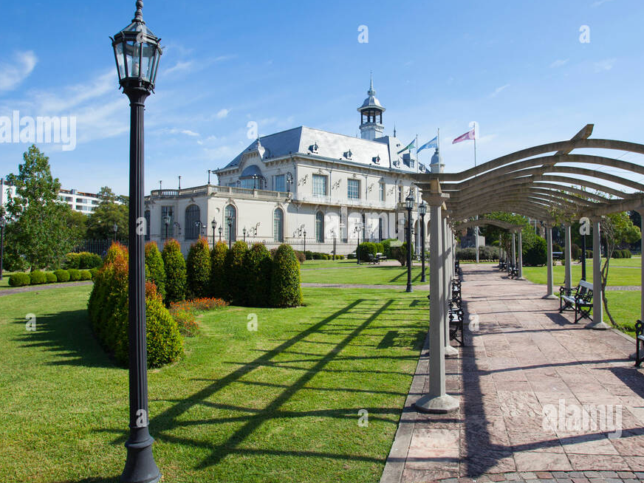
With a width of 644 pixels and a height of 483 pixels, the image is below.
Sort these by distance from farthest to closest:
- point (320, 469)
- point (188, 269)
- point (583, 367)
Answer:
point (188, 269)
point (583, 367)
point (320, 469)

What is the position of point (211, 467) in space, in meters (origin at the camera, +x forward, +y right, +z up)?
(4.17, -0.96, -2.00)

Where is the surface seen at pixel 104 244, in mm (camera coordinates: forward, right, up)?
(45051, -19740, -376)

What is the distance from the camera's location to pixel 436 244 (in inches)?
225

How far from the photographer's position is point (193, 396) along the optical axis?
6.24 m

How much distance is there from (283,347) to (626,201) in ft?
22.6

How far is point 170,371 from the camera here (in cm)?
746

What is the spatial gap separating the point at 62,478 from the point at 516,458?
3953mm

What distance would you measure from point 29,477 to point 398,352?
18.9 ft

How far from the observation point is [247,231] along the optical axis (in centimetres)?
5373

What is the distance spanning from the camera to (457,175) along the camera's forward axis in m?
6.36

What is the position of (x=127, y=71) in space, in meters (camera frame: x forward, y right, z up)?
(4.04, -1.56, 1.38)

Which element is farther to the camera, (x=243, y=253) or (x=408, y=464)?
(x=243, y=253)

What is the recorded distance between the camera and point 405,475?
3.82 meters

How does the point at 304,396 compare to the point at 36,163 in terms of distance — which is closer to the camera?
the point at 304,396

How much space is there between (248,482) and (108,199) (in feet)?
253

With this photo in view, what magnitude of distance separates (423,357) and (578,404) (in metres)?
3.04

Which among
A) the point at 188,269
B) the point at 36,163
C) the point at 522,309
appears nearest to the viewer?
the point at 522,309

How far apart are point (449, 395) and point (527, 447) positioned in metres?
1.69

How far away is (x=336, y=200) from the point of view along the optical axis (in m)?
63.3

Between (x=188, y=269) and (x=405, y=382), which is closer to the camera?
(x=405, y=382)

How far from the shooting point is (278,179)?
6121cm

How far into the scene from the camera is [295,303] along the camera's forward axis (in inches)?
570
